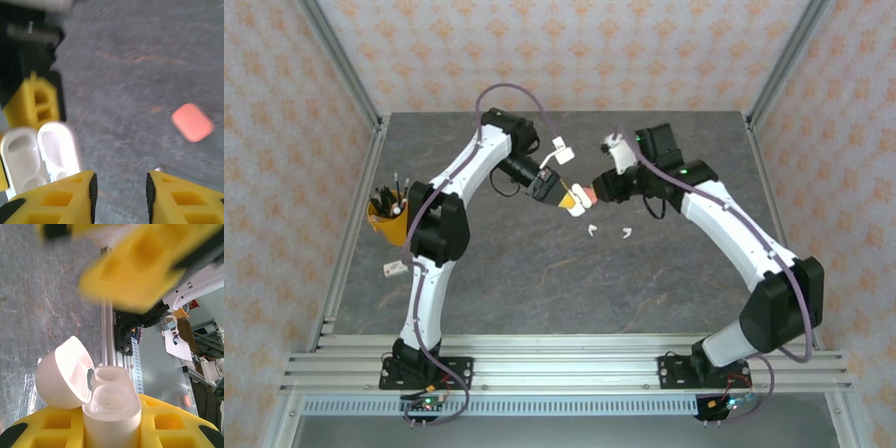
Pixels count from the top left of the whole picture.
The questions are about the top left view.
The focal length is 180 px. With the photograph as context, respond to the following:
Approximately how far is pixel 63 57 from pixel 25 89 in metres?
0.341

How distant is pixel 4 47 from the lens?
10.9cm

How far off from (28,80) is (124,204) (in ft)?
0.814

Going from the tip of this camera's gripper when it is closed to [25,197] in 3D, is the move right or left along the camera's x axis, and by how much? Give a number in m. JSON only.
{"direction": "left", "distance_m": 0.036}

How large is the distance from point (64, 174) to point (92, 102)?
0.256 m

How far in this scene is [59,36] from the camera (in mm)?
135

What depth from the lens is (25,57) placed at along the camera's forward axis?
112 mm

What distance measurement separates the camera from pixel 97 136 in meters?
0.336

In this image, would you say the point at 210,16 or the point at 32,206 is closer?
the point at 32,206

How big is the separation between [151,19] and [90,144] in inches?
11.57

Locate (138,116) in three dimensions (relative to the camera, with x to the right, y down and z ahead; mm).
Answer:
(48, 8, 326)

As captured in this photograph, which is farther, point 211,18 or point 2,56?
point 211,18

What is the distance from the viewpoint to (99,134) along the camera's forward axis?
1.103 feet

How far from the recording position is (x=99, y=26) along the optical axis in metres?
0.427

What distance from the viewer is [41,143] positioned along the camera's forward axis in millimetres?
111

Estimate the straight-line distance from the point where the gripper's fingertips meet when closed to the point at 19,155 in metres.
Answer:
0.061

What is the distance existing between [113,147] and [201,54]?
0.237m

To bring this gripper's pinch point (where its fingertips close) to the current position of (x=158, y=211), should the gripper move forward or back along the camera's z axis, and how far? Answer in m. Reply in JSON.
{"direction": "back", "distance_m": 0.025}

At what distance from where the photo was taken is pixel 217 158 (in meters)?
0.267

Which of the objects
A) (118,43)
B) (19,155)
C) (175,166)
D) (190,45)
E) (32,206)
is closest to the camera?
(32,206)

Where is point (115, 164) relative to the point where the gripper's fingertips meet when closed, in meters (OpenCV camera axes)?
(0.000, 0.055, 0.216)

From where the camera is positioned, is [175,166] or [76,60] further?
[76,60]

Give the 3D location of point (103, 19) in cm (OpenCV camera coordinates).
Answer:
(-1.9, -21.9, 43.1)

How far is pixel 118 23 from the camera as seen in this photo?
41.4cm

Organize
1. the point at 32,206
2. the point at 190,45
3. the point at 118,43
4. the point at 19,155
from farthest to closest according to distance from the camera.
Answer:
1. the point at 118,43
2. the point at 190,45
3. the point at 19,155
4. the point at 32,206

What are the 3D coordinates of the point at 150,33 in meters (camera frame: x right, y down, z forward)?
(0.080, -0.165, 0.379)

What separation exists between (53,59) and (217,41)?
326 millimetres
